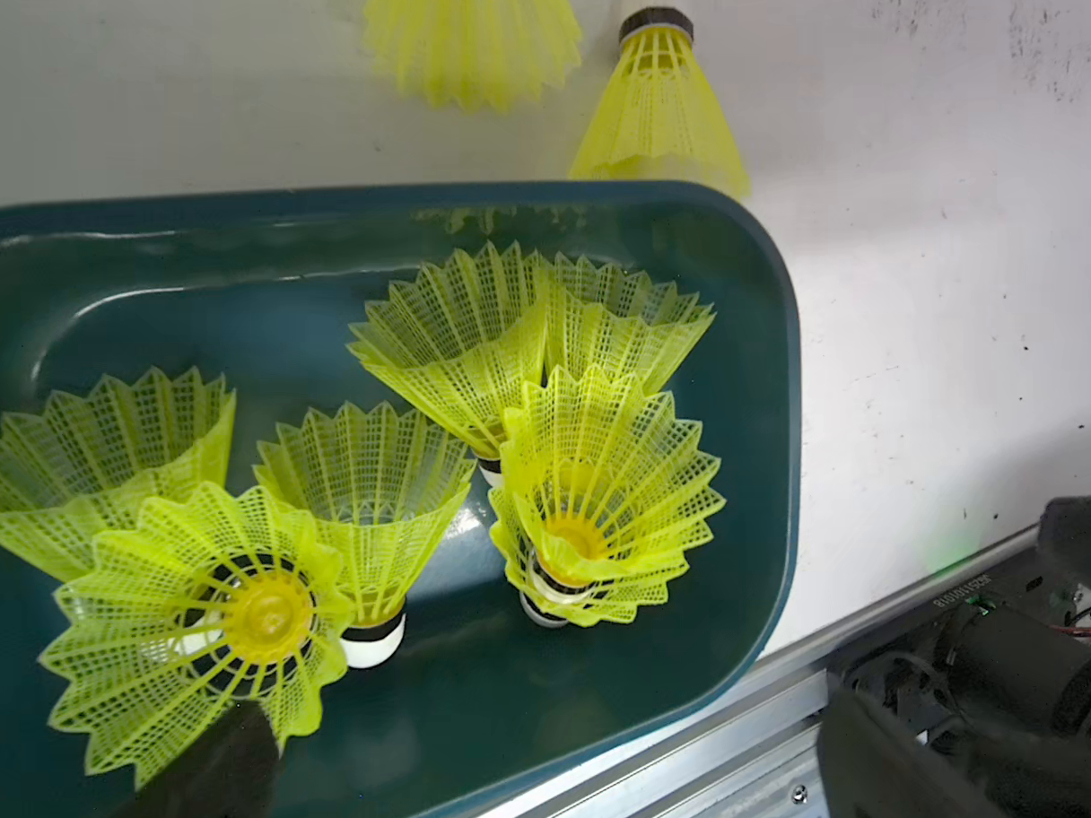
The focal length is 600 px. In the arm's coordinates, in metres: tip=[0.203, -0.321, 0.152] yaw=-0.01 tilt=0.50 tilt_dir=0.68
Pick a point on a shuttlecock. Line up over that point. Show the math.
Shuttlecock: at (198, 619)
Going straight down, the gripper lands at: (434, 517)
Error right in the picture ≈ -0.064 m
Error up in the picture ≈ -0.021 m
Picture right, in the arm's axes = (cos(yaw), sin(yaw)) = (cos(-0.01), sin(-0.01)) = (1.000, -0.010)
Picture up, in the arm's axes = (-sin(yaw), cos(yaw)) = (0.010, 1.000)
Move = error right × picture right + error up × picture up = -0.064 × (1.000, -0.010) + (-0.021) × (0.010, 1.000) = (-0.064, -0.020) m
New position = tip + move = (0.203, -0.321) + (-0.064, -0.020) = (0.139, -0.341) m
Length of the move = √((-0.064)² + (-0.020)²) = 0.067 m
Lined up before moving (within 0.02 m)? 0.067 ≥ 0.02, so no
